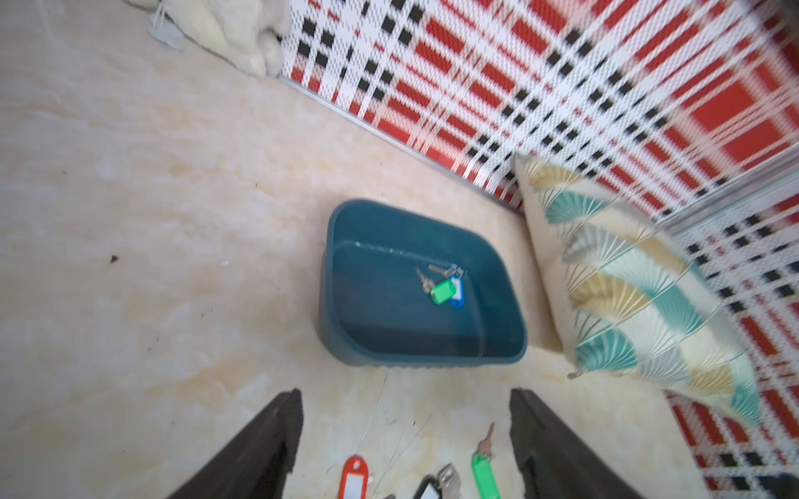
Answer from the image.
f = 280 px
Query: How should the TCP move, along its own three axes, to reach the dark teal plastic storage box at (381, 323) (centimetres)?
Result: 2.5 cm left, 12.7 cm down and 18.3 cm forward
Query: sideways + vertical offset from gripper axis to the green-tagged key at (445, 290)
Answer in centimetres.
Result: 5.8 cm right and 13.7 cm down
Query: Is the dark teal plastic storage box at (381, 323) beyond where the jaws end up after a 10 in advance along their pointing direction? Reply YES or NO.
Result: NO
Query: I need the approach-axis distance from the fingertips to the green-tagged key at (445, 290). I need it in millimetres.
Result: approx. 258 mm
